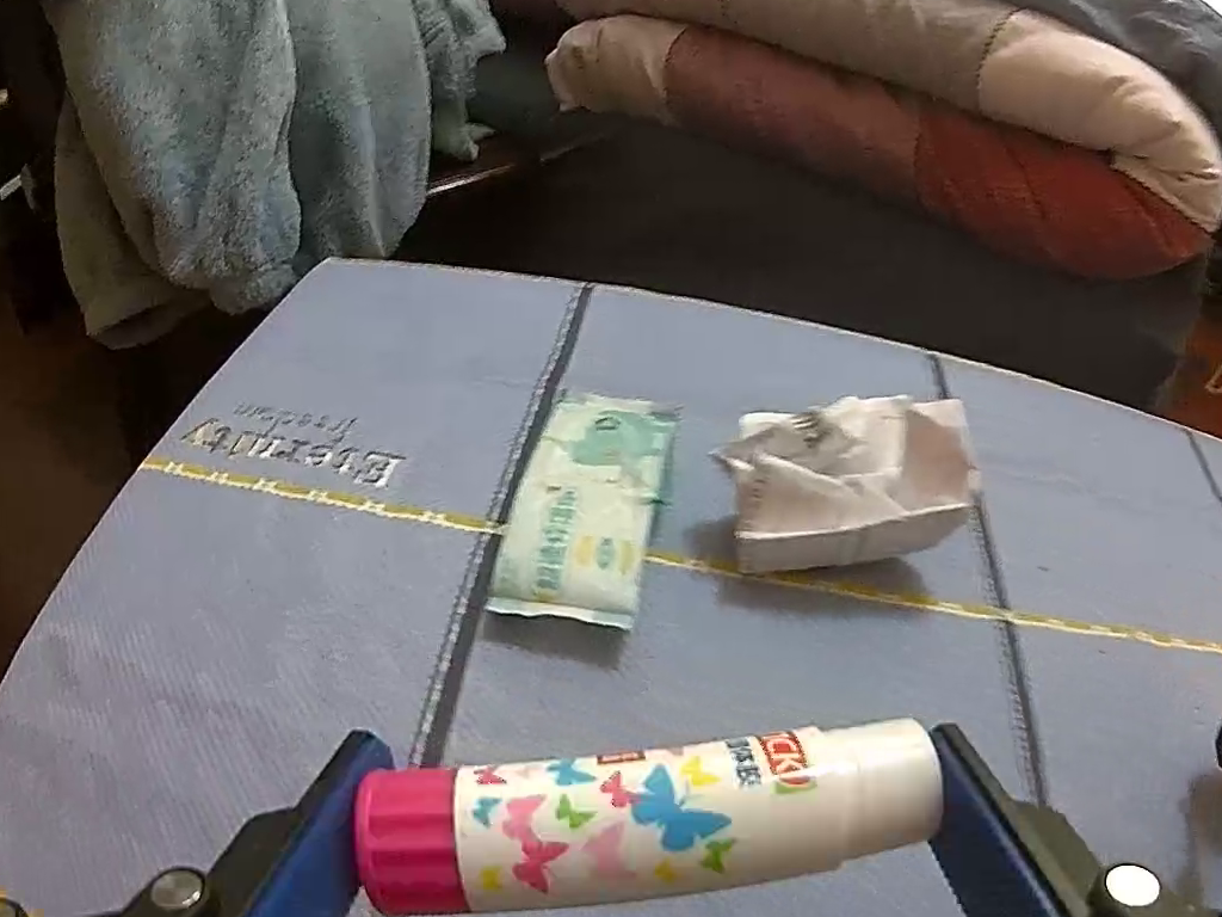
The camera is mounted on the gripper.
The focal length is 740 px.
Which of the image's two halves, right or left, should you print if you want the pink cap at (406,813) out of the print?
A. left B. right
B.
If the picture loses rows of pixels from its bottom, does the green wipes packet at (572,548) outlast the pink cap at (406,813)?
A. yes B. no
A.
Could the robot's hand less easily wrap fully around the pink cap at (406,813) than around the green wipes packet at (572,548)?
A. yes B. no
B.
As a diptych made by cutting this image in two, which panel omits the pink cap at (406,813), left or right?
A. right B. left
A.
